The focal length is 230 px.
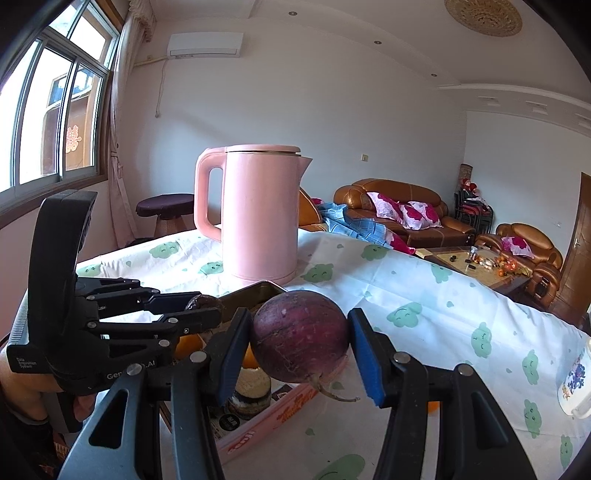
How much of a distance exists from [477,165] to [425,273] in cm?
453.8

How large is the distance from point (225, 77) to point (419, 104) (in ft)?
9.360

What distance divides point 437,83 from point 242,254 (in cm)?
435.2

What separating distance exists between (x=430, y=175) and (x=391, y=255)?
3.671m

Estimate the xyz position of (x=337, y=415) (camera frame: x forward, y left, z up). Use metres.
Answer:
(0.173, -0.037, -0.152)

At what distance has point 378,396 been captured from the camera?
2.53 inches

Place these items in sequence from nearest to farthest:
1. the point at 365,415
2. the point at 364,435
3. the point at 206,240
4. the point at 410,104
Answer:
the point at 364,435 → the point at 365,415 → the point at 206,240 → the point at 410,104

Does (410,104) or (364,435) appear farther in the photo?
(410,104)

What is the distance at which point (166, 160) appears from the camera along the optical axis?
1905mm

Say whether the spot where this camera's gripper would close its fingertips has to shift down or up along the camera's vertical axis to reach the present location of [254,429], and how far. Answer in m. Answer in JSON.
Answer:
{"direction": "down", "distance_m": 0.093}

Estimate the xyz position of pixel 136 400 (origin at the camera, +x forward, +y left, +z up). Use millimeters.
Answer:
(47, 51, -46)

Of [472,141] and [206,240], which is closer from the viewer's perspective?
[206,240]

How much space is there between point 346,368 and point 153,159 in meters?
2.497

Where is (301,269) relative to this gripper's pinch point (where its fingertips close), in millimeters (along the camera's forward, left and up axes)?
(307, -5, 8)

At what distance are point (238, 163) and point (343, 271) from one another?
0.844ft

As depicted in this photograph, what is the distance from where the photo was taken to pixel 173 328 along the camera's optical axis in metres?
0.131

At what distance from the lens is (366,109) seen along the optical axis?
2.424 meters

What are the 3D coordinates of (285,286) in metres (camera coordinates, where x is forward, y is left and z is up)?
(0.383, 0.022, -0.054)

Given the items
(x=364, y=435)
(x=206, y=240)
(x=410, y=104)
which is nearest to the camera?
(x=364, y=435)

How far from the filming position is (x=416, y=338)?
0.906ft

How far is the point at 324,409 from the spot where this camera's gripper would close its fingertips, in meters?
0.126

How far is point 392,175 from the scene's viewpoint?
2.910m

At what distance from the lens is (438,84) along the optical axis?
2496 mm

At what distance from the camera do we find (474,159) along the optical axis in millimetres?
3113

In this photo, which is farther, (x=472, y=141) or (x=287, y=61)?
(x=472, y=141)

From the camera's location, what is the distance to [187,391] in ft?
0.184

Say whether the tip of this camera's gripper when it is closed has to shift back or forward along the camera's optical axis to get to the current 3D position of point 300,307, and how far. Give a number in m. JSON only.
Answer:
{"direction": "back", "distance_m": 0.027}
